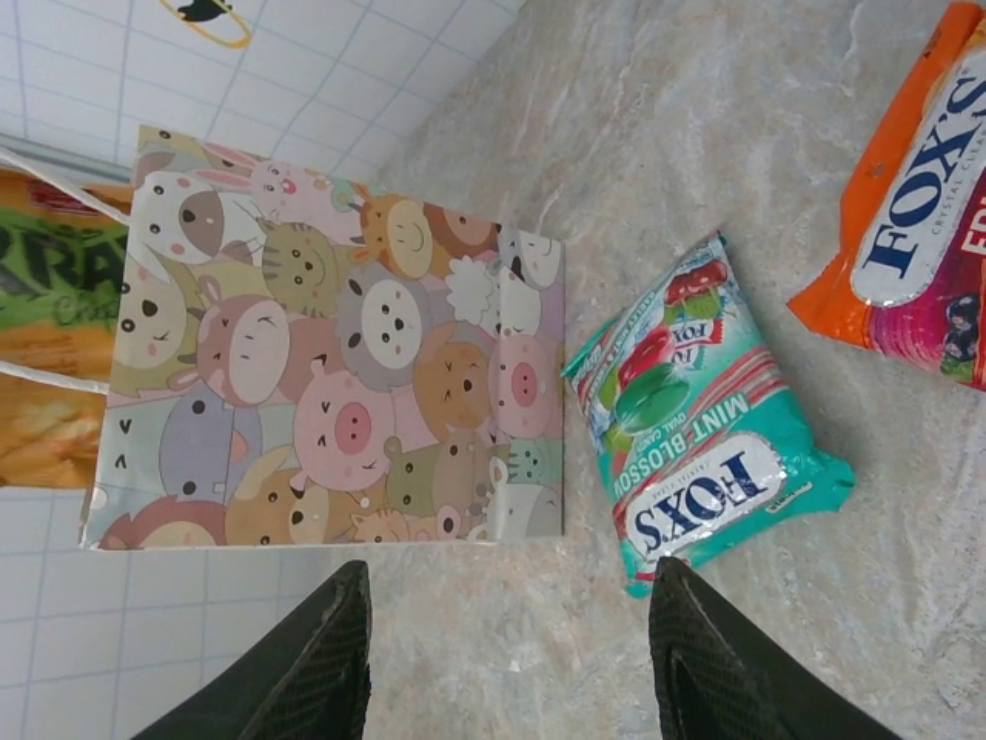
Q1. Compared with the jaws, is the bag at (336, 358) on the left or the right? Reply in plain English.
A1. Left, that's it.

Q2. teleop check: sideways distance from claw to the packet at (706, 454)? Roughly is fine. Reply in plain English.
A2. From here, 4 in right.

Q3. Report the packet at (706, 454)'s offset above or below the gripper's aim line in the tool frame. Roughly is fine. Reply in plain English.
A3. It's 3 in down in the gripper's frame.

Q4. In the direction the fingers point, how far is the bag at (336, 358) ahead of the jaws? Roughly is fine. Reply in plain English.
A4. Approximately 8 in.

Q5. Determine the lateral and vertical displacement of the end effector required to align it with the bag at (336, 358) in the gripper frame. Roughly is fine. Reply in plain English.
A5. Move 3 in left and 2 in down.

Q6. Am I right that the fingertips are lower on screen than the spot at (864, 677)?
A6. No.

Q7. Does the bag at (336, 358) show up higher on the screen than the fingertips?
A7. Yes.

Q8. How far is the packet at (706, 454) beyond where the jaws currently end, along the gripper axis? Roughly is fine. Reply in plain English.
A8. 7 in.

